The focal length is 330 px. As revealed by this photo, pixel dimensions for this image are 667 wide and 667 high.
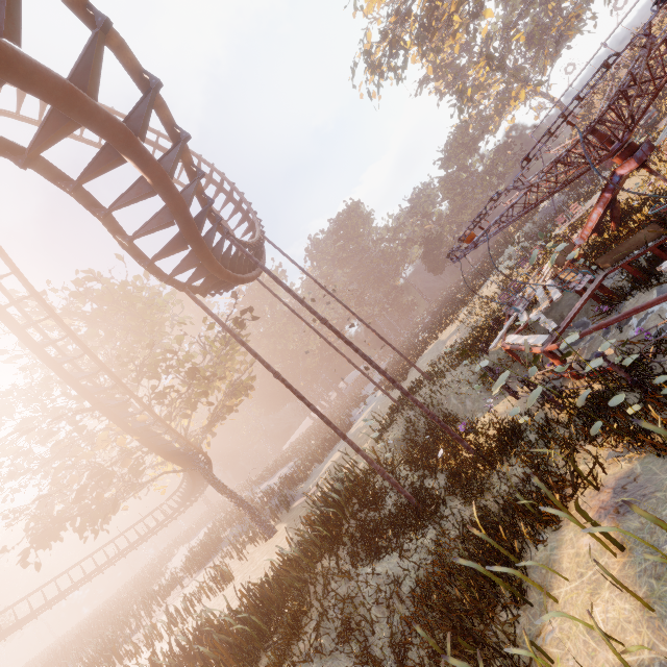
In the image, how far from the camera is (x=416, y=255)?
238ft

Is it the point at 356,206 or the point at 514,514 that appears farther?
the point at 356,206

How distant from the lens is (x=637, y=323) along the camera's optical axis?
7395mm

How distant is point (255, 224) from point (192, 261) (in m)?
10.6

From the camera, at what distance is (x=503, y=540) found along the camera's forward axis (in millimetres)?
5668

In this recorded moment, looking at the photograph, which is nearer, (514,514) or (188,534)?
(514,514)

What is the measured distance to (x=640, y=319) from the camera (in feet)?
24.1

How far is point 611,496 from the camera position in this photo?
4.89 metres

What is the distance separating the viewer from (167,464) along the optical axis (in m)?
26.1

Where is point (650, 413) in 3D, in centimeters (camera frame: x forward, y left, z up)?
(553, -526, -132)

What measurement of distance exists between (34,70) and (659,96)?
3870 centimetres

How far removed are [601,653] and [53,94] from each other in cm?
882

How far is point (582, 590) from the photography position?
4289 millimetres

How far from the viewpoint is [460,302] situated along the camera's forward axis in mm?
30938

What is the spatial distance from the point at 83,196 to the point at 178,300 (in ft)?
69.4

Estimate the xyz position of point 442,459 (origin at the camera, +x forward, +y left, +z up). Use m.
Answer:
(10.56, -3.45, -3.98)

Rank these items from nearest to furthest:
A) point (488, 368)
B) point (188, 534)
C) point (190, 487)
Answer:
point (488, 368) → point (190, 487) → point (188, 534)

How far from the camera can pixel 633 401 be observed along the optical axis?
6270 millimetres

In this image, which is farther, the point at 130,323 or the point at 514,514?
the point at 130,323

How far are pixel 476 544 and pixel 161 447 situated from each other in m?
17.0

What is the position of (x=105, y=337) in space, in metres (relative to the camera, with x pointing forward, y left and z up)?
(19.27, 13.15, -0.21)

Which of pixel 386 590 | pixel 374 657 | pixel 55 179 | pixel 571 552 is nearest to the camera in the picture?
pixel 571 552

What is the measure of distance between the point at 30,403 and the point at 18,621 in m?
23.3
